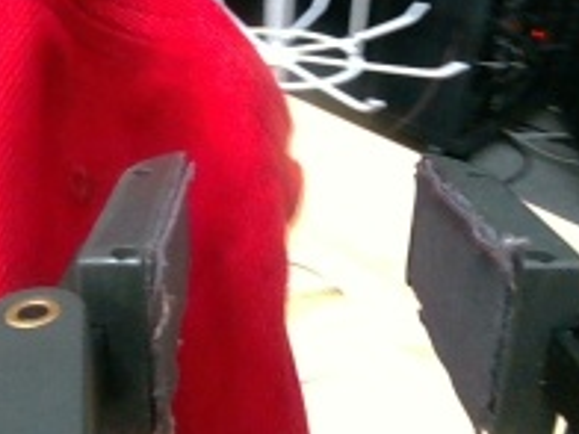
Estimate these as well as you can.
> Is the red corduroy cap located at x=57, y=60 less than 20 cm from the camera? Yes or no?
yes
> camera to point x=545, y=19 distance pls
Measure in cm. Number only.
203.7
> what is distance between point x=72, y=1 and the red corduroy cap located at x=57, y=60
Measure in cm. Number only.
1.4
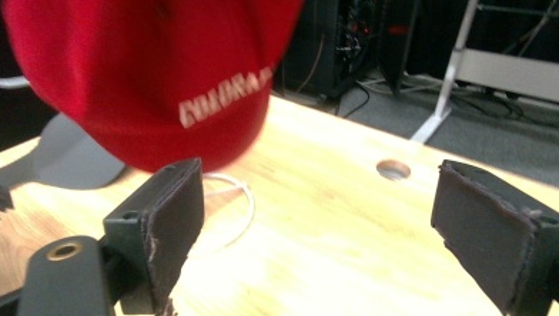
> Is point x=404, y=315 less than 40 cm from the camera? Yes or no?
yes
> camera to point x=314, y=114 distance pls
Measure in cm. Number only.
59.1
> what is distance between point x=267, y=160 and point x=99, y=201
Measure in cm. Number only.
24.1
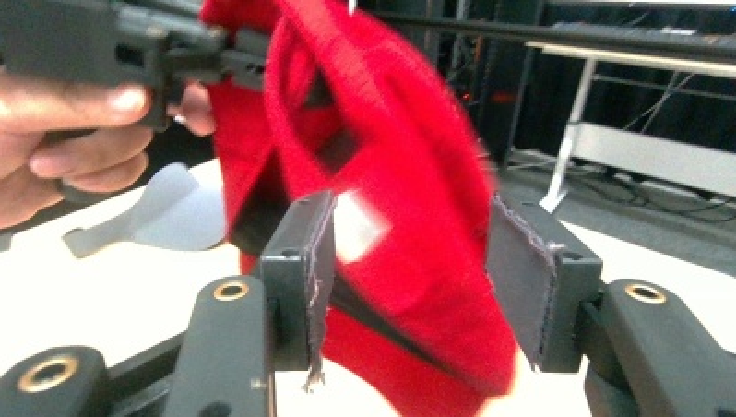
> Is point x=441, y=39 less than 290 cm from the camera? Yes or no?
yes
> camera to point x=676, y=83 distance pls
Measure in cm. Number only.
163.3
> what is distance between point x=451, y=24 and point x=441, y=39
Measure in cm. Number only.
75.4
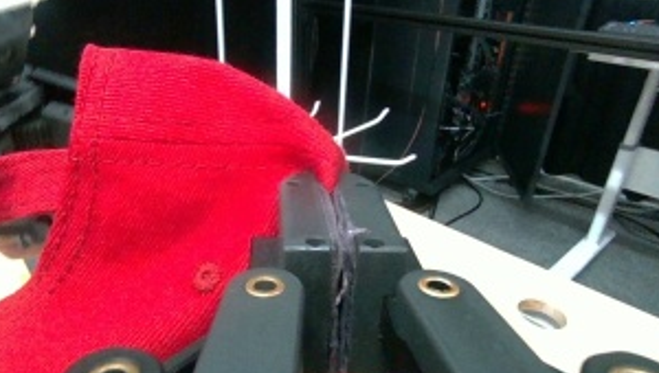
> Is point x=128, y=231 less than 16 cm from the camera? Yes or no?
yes
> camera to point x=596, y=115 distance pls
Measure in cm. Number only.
211.5
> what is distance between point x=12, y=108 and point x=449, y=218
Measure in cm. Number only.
183.9
